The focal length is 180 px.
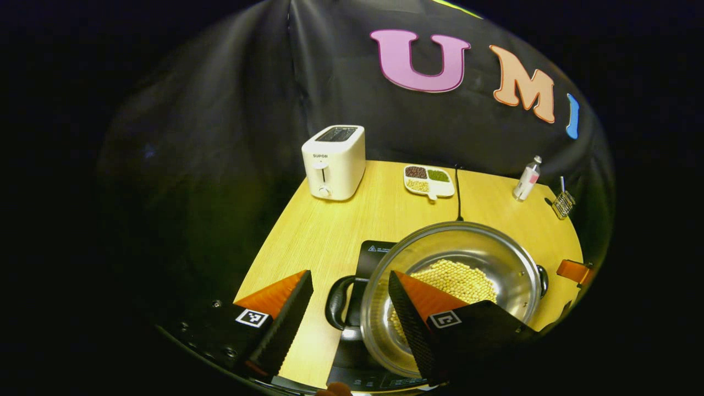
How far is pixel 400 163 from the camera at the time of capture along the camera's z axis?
2.008 ft

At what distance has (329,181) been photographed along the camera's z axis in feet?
1.359

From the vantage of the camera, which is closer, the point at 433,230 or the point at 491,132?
the point at 433,230

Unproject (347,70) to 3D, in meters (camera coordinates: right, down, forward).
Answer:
(-0.011, -0.480, 0.422)

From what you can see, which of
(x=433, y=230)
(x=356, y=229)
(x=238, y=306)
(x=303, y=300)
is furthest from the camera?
(x=356, y=229)

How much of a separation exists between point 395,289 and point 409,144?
0.580m

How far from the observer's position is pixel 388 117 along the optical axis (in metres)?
0.526

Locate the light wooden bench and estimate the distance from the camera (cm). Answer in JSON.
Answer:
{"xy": [341, 225], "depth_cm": 39.7}

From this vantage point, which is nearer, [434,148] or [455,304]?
[455,304]

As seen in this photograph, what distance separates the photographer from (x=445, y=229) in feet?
0.716

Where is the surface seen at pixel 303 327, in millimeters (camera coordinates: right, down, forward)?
(-81, 241, 214)

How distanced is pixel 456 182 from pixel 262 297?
0.609 m

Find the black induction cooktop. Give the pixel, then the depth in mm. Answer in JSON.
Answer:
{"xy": [369, 258], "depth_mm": 276}

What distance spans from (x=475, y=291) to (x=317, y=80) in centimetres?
75.2

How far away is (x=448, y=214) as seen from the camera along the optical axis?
0.406 m

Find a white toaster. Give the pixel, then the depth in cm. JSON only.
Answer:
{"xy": [334, 161], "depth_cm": 37.5}

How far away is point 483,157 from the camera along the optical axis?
1.720 feet

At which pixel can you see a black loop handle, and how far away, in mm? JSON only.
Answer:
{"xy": [338, 302], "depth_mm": 164}

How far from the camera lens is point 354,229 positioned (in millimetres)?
388

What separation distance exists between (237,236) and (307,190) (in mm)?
251

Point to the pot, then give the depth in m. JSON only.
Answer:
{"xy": [467, 258], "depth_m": 0.224}

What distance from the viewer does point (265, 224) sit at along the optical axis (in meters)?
0.443

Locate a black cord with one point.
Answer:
(457, 190)
